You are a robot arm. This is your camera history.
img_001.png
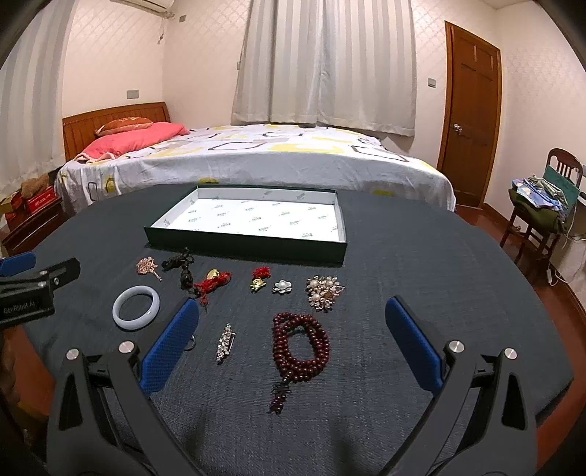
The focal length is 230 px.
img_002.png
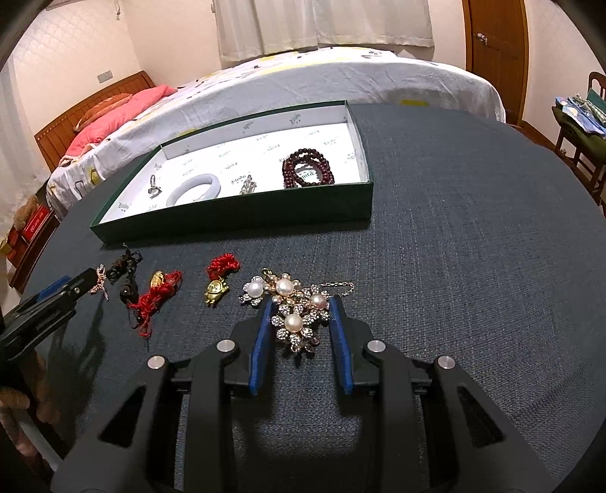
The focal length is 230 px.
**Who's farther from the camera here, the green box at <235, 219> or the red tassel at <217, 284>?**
green box

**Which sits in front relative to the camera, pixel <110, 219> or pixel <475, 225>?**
pixel <475, 225>

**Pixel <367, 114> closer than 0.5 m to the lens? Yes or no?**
Yes.

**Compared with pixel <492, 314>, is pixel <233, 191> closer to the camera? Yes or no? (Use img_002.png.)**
No.

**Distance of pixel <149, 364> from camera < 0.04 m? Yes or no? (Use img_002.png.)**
No.

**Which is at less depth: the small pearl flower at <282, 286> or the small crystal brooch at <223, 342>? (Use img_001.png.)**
small crystal brooch

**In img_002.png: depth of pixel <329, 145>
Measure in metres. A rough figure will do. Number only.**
0.26

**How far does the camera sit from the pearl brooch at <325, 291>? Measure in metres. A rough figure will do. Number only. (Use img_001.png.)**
0.25

